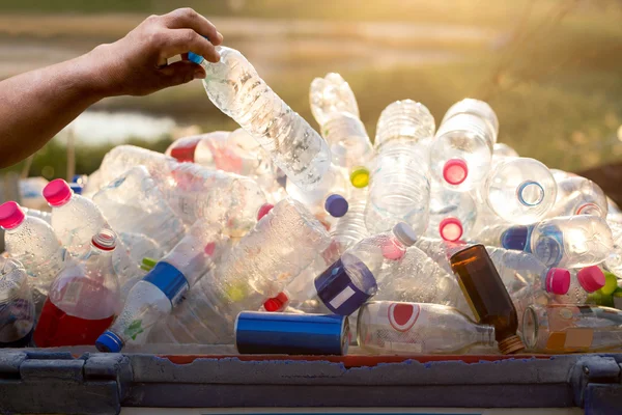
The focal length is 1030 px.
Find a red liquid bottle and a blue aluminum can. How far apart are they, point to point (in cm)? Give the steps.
Red liquid bottle: pixel (81, 298), depth: about 127.8 cm
Blue aluminum can: pixel (291, 333), depth: about 117.3 cm
Difference across the image: about 26.6 cm
Depth difference = 127.8 - 117.3 = 10.5 cm
Distance = sqrt(difference across the image^2 + depth difference^2) = sqrt(26.6^2 + 10.5^2) = 28.6 cm
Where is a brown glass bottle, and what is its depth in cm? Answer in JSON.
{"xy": [487, 296], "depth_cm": 123.4}
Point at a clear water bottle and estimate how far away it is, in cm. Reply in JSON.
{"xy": [247, 275], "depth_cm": 133.2}
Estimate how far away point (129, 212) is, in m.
1.49
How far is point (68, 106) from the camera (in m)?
1.30
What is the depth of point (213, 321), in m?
1.31
